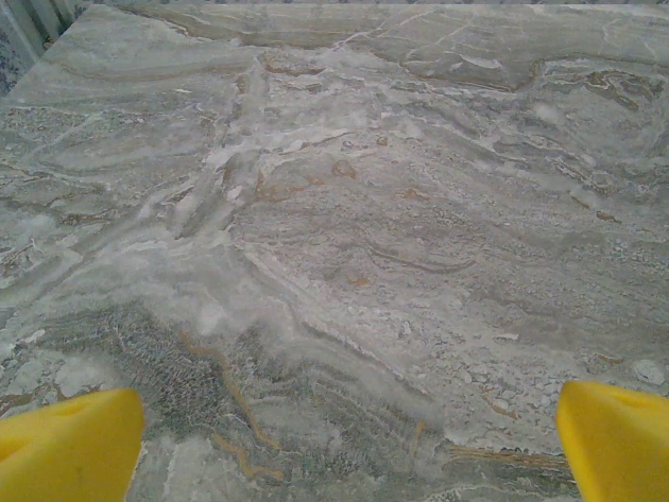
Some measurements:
The camera is separated from pixel x=349, y=75 by 296 millimeters.
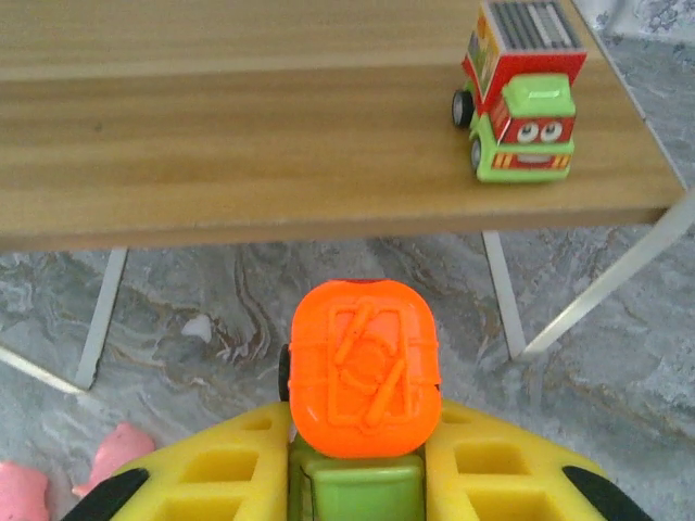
The camera is separated from pixel x=134, y=232 by 136 millimeters.
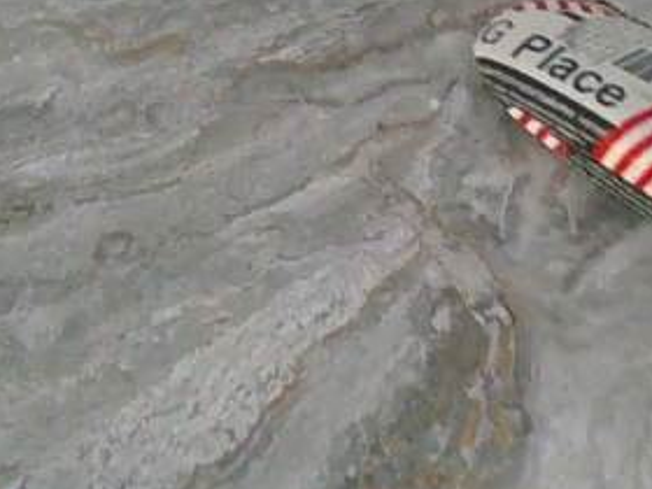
The camera is separated from pixel x=96, y=147 by 354 millimeters.
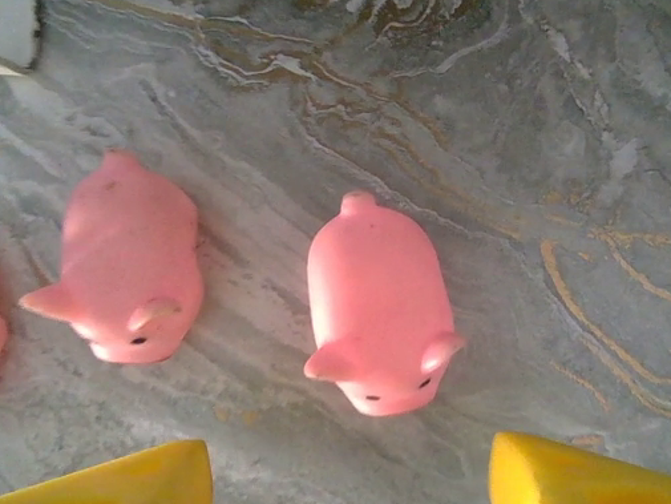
The camera is separated from pixel x=332, y=145 by 132 millimeters.
